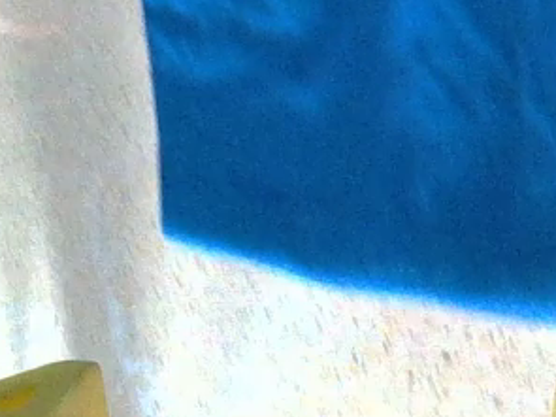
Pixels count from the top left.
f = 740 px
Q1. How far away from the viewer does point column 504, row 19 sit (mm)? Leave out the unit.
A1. 205

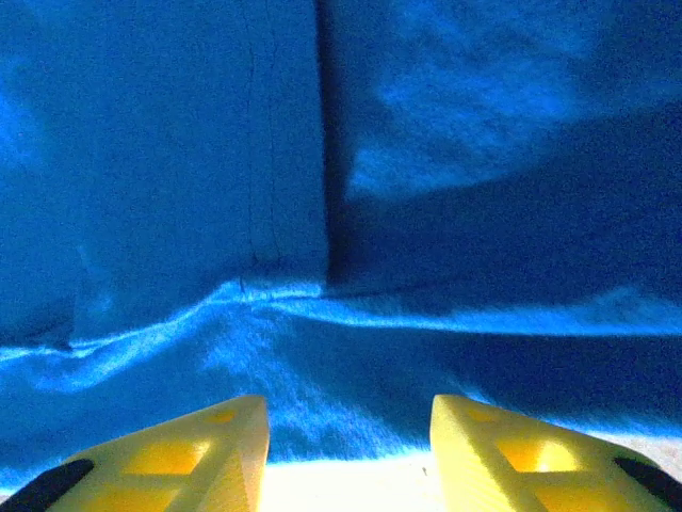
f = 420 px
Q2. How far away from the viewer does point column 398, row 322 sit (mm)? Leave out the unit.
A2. 101

